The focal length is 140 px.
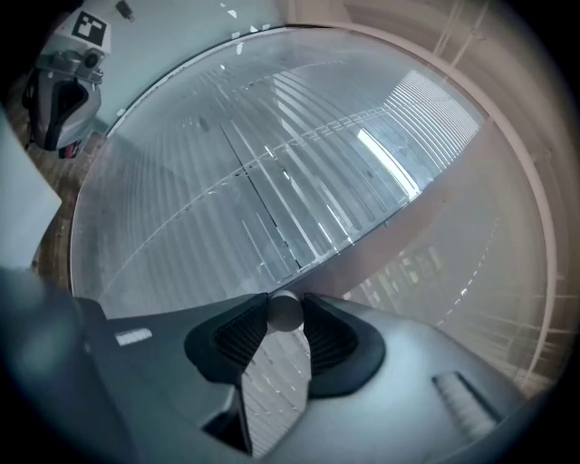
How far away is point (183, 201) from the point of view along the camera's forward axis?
172mm

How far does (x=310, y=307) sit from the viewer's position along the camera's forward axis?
0.086 m

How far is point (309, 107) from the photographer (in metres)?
0.180

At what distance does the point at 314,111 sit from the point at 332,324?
0.849 feet

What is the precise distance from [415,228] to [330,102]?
227 millimetres

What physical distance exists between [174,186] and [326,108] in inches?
10.79

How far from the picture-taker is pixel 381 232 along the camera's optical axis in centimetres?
10.5

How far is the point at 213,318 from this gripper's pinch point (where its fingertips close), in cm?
6.1

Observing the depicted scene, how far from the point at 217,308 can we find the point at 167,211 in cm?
19.6

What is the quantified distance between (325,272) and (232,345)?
8.1 centimetres

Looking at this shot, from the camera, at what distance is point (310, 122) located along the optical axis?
0.564 feet

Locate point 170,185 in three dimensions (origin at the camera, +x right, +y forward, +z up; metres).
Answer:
(-0.193, 0.183, 0.069)

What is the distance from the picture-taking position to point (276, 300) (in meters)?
0.098

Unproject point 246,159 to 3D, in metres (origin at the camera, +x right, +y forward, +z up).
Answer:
(-0.055, 0.173, 0.093)

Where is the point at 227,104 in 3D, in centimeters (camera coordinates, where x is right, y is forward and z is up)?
(-12.6, 22.2, 26.1)

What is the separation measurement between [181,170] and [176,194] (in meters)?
0.044

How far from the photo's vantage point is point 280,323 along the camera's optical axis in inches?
3.80

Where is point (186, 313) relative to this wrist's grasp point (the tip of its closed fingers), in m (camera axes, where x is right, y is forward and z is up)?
(-0.043, -0.054, 0.010)

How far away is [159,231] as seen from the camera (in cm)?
16.7

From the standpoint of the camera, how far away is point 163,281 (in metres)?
0.146
